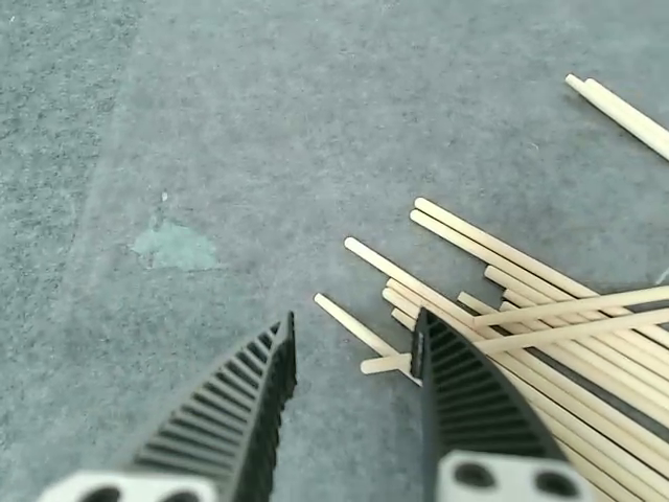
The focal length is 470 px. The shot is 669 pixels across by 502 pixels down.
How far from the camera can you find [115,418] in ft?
0.690

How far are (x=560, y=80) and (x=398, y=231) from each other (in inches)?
4.86

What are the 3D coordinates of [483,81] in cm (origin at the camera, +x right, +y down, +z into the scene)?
(8.2, -9.3, 25.8)

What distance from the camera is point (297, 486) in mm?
193

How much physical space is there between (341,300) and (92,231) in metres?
0.136

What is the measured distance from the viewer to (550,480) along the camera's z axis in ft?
0.240

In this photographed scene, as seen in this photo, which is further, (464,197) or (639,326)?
(464,197)

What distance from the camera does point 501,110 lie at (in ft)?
0.820

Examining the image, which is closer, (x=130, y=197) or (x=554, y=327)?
(x=554, y=327)

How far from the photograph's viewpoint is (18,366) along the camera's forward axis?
8.81 inches

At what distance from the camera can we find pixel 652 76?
0.248 meters

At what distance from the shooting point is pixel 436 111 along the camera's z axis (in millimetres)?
254

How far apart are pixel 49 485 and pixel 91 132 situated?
0.184 metres

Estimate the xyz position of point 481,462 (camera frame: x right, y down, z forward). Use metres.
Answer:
(0.024, 0.034, 0.076)

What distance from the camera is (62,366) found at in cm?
22.2

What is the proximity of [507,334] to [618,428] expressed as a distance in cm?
5.3

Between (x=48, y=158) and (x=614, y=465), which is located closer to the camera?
(x=614, y=465)

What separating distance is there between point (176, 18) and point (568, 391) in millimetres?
302

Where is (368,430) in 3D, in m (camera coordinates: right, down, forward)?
(0.015, 0.075, 0.198)

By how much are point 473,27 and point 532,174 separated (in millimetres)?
100

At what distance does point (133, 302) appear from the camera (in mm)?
230

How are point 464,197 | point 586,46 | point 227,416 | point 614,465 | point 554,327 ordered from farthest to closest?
1. point 586,46
2. point 464,197
3. point 554,327
4. point 614,465
5. point 227,416

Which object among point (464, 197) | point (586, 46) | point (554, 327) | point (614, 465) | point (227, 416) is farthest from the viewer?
point (586, 46)
